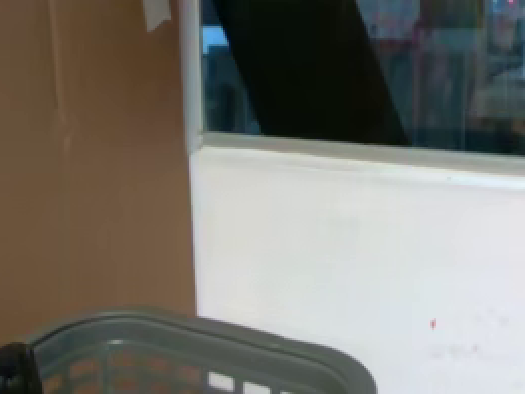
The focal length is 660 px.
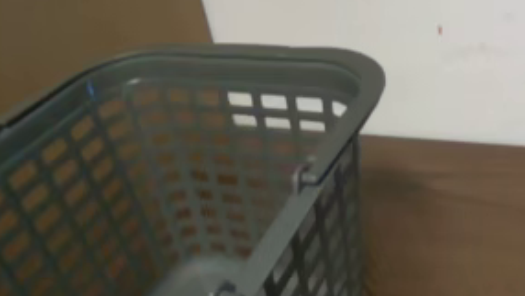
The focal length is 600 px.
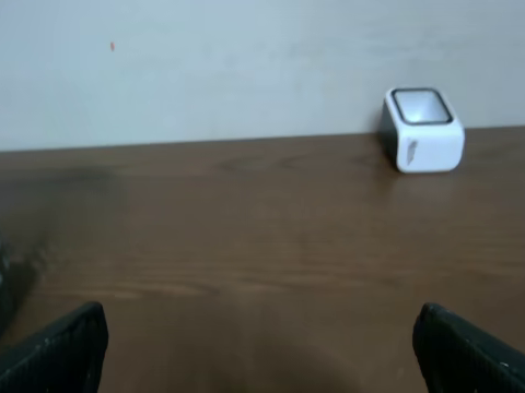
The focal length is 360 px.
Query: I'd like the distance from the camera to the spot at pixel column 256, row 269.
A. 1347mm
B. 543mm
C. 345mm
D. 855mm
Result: C
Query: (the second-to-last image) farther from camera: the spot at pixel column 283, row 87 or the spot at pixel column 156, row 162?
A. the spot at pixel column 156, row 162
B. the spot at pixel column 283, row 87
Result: A
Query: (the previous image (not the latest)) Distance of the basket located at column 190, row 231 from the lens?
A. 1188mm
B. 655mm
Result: B
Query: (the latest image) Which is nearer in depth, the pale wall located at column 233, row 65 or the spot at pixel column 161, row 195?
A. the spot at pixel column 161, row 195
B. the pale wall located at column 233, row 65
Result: A
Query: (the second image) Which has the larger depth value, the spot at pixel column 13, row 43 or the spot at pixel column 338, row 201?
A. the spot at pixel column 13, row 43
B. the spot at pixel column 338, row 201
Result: A
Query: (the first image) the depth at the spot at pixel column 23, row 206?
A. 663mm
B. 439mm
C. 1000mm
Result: A
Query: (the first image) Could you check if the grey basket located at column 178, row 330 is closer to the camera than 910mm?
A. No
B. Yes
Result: B
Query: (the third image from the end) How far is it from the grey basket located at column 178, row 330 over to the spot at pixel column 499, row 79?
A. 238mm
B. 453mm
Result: B
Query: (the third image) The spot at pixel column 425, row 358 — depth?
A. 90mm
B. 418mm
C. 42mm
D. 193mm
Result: A
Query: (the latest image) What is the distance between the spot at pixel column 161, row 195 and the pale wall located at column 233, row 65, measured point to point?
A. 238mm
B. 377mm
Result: A
